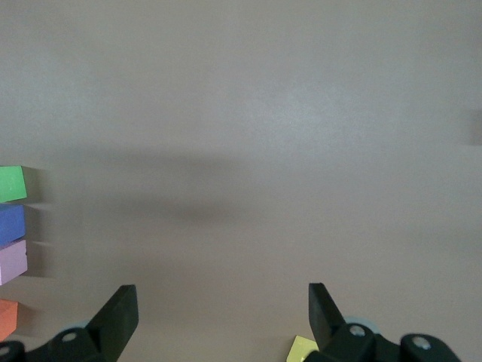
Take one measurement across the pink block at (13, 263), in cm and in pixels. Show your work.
True size ≈ 6.6 cm
Edge pixels: (13, 241), (13, 277)
Size in the image = 277 − 241 = 36 px
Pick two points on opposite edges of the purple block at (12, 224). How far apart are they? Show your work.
True size ≈ 6.5 cm
Edge pixels: (12, 204), (12, 240)
Size in the image = 240 − 204 = 36 px
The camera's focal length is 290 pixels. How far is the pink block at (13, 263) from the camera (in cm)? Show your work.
Depth = focal length × true size ÷ size in the image = 290 × 6.6 ÷ 36 = 53.2 cm
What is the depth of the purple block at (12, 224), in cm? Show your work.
Depth = focal length × true size ÷ size in the image = 290 × 6.5 ÷ 36 = 52.4 cm
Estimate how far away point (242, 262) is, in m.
0.539
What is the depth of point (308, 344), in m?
0.552
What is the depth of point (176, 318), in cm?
56.1
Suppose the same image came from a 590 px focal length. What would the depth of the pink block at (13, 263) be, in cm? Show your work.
Depth = focal length × true size ÷ size in the image = 590 × 6.6 ÷ 36 = 108.2 cm
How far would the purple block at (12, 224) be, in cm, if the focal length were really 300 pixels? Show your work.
Depth = focal length × true size ÷ size in the image = 300 × 6.5 ÷ 36 = 54.2 cm
